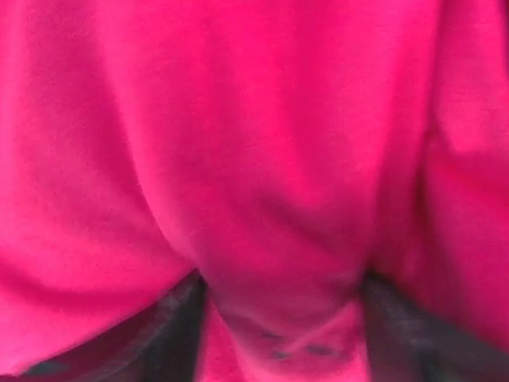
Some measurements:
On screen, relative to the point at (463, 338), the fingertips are higher.
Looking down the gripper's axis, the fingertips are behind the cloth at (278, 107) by 0.7 centimetres.
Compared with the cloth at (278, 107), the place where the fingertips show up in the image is lower.
